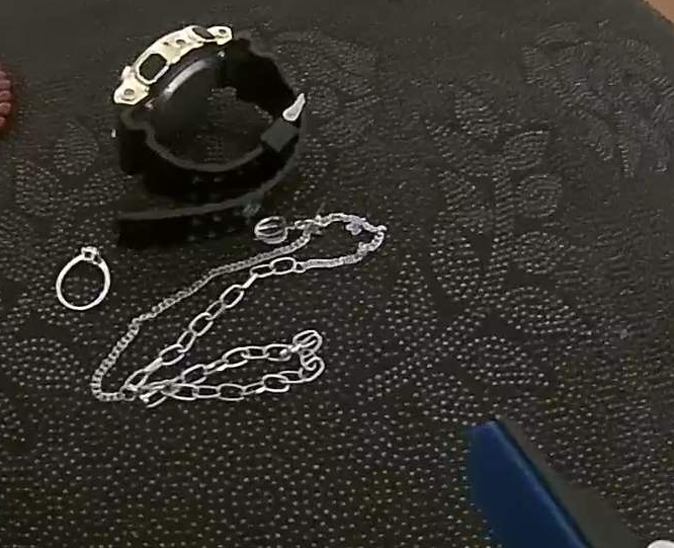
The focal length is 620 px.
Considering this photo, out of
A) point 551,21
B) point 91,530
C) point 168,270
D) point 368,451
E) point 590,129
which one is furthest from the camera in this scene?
point 551,21

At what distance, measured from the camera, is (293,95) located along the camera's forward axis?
0.215 meters

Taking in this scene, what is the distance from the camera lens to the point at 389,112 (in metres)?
0.249

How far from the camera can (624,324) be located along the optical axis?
0.207 meters

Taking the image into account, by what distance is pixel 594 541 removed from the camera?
79 millimetres

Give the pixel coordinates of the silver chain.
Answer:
[228, 362]

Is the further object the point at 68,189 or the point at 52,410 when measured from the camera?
the point at 68,189

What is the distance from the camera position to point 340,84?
0.255 meters

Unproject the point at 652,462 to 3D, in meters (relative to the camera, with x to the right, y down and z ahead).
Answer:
(0.108, 0.062, 0.182)

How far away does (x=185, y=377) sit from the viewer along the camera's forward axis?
0.599 feet

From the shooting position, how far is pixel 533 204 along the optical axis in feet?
0.757

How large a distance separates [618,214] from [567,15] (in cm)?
13.7

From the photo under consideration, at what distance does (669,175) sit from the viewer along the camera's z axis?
249mm

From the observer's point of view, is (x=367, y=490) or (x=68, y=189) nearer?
(x=367, y=490)

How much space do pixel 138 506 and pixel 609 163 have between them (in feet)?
0.736

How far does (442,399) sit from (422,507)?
0.034 m

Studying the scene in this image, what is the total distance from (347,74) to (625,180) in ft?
0.422

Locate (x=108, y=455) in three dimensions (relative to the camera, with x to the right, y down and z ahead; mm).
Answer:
(-65, 54, 167)
